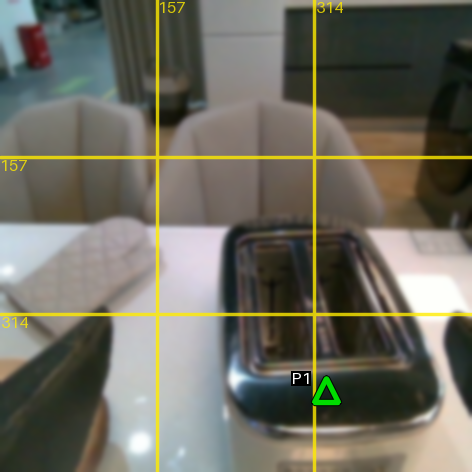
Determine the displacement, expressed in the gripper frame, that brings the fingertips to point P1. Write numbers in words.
right forty-five millimetres; down one hundred forty-nine millimetres; forward ninety-nine millimetres
